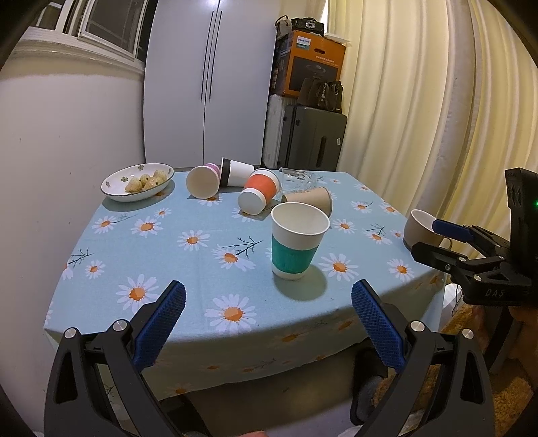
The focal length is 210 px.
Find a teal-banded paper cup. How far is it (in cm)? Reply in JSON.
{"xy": [299, 225], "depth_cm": 29.3}
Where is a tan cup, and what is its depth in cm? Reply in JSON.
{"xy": [318, 198], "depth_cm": 39.2}
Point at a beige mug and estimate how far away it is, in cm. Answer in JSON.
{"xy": [419, 226], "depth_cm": 34.2}
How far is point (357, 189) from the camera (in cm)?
62.2
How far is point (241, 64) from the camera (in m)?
1.237
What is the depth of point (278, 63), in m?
1.267
